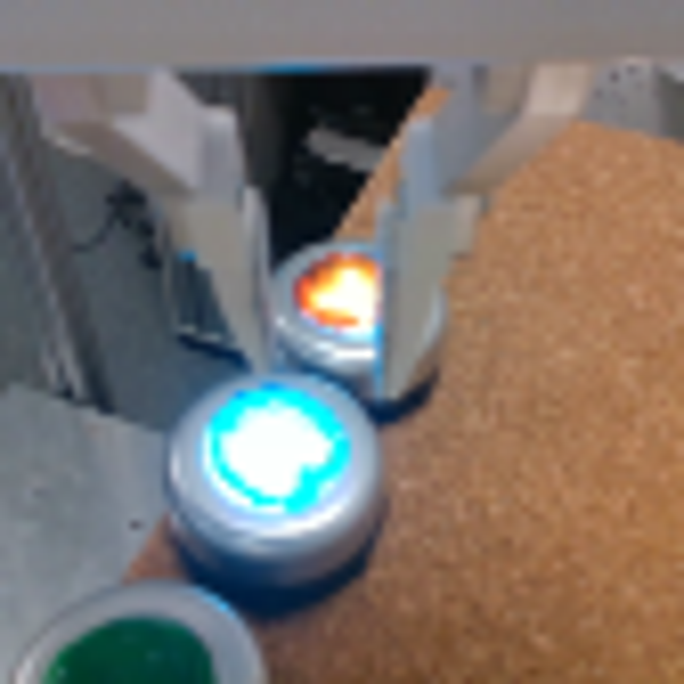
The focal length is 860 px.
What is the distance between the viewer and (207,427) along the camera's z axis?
0.875 feet

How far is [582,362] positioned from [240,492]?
16.0 cm

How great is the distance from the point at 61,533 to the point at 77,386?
151 millimetres

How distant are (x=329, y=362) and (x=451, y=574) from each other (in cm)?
8.1

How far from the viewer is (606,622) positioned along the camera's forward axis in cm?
27.2

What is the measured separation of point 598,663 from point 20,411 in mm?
717

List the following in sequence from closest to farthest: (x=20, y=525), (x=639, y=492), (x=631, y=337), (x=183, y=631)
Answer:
(x=183, y=631), (x=639, y=492), (x=631, y=337), (x=20, y=525)

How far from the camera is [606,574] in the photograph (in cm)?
28.3

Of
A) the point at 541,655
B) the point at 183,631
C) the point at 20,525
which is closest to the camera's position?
the point at 183,631

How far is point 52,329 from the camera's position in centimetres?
78.5

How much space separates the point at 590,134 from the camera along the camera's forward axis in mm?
452

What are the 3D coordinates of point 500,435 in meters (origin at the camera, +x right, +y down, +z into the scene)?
(0.056, 0.035, 0.319)

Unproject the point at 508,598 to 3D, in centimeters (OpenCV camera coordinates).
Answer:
(5.1, 8.2, 27.7)

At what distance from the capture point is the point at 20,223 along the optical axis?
0.687 meters

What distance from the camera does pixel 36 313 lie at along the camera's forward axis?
776 millimetres

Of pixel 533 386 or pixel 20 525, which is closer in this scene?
pixel 533 386

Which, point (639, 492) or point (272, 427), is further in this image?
point (639, 492)

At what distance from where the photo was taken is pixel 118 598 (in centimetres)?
23.4

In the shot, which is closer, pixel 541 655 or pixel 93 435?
pixel 541 655

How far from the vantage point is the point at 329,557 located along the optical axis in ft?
0.838

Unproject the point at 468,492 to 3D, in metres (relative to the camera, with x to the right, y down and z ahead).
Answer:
(0.041, 0.053, 0.302)

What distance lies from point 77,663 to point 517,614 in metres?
0.133

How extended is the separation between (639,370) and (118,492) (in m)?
0.579
